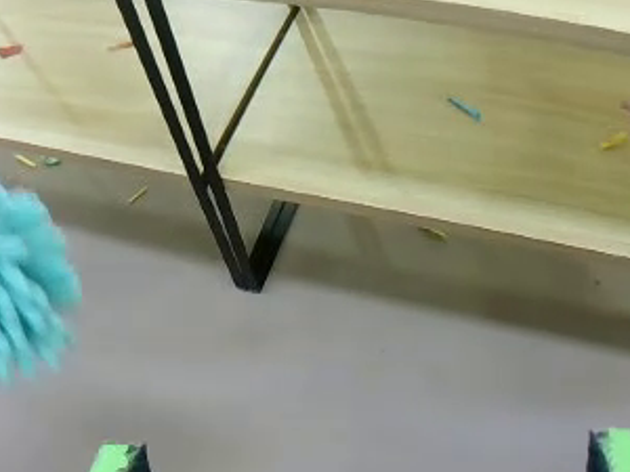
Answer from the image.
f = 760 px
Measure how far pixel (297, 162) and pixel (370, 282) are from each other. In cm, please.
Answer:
16.6
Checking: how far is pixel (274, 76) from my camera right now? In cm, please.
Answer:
59.2
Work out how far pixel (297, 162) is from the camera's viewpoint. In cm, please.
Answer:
53.4
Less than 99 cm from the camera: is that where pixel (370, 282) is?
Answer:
Yes
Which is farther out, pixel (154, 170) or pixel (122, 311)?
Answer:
pixel (122, 311)
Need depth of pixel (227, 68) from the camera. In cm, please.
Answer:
60.5
